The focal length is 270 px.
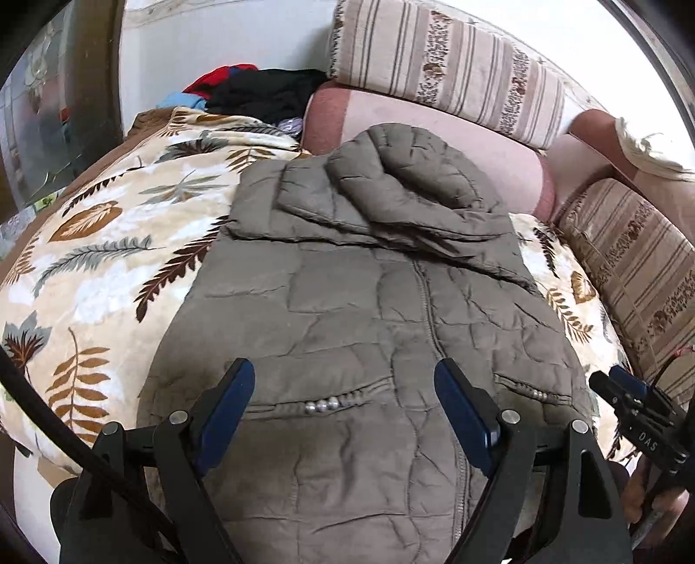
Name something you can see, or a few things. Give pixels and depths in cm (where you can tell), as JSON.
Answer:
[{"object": "pink bolster", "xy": [434, 130]}, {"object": "olive-grey quilted hooded jacket", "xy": [368, 312], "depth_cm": 27.8}, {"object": "leaf-print blanket", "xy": [100, 270]}]

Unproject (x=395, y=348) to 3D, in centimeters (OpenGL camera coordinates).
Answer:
(4.8, -5.6, -25.2)

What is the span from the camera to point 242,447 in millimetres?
165

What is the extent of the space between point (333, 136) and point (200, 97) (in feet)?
1.654

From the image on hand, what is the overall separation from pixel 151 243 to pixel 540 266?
74.3 cm

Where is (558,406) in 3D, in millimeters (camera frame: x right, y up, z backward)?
(263, -144, -228)

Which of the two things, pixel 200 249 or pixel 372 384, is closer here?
pixel 372 384

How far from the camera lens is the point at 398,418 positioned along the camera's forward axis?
0.660 feet

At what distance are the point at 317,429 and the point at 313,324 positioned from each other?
0.100m

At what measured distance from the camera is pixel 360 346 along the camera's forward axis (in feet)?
0.806

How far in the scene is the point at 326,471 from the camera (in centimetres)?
16.4

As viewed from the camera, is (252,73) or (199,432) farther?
(252,73)

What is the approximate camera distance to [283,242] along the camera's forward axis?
1.038 feet

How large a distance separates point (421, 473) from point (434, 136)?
17.23 inches

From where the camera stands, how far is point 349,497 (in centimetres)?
15.3

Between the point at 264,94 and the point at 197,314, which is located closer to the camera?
the point at 197,314

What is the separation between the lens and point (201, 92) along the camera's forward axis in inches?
23.90

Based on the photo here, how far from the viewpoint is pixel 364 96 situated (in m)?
0.558
